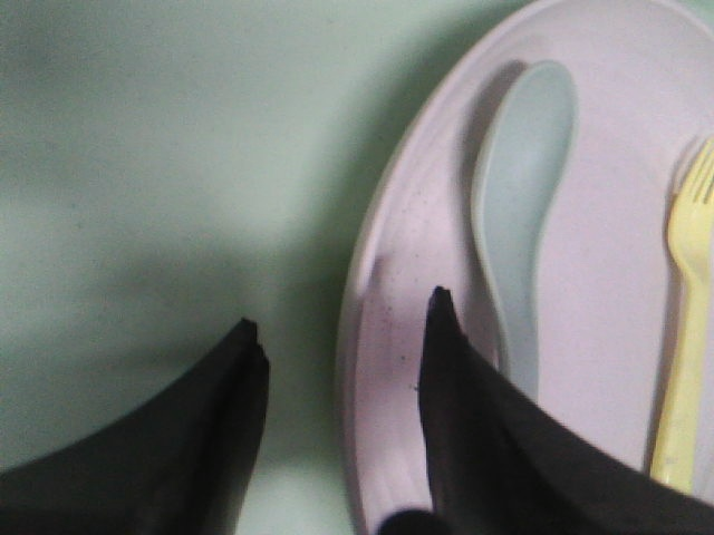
farther from viewpoint pixel x=402, y=159 vs pixel x=673, y=456 = Pixel x=673, y=456.
range to pixel x=234, y=123 = 13 cm.
range offset pixel x=329, y=314 behind pixel x=180, y=493 = 7 cm.
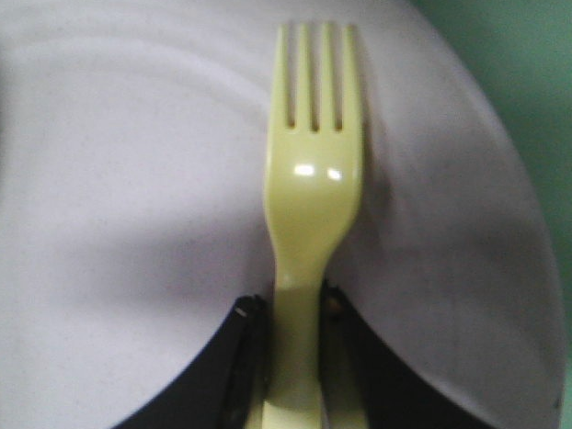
range to pixel x=440, y=140 = 10 cm.
range offset pixel x=303, y=421 behind pixel x=184, y=389 = 4 cm.
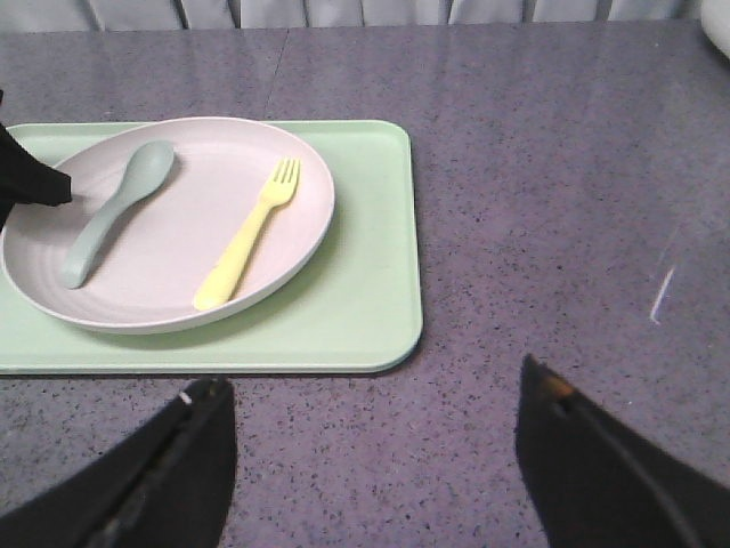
range to pixel x=191, y=244 = 40 cm.
range offset pixel x=299, y=58 behind pixel x=694, y=437 = 33 cm.
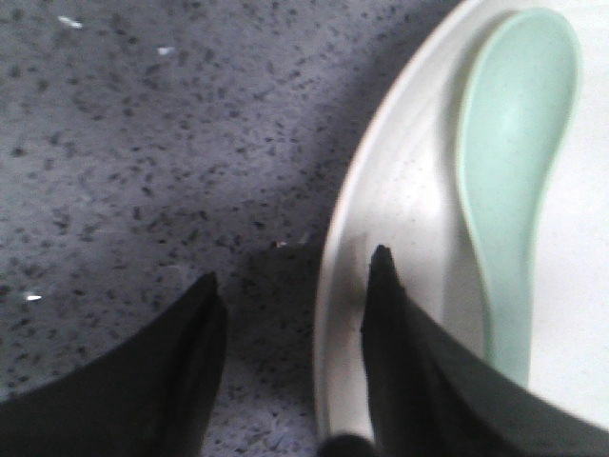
range to pixel x=461, y=392 = 7 cm.
